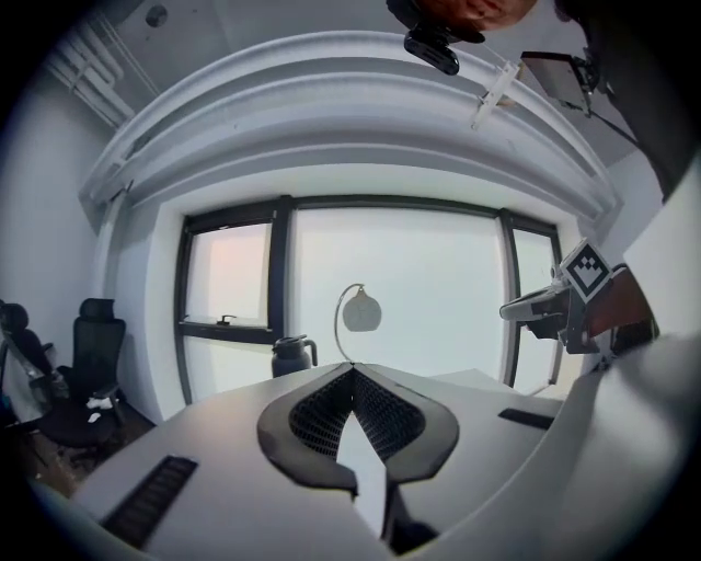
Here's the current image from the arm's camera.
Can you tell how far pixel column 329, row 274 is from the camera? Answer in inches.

From where the picture was taken, pixel column 329, row 274 is about 40.9 in away.

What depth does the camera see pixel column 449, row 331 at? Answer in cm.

The depth of pixel column 449, row 331 is 100.6 cm.

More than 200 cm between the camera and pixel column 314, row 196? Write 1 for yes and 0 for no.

0

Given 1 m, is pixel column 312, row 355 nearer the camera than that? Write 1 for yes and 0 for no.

1

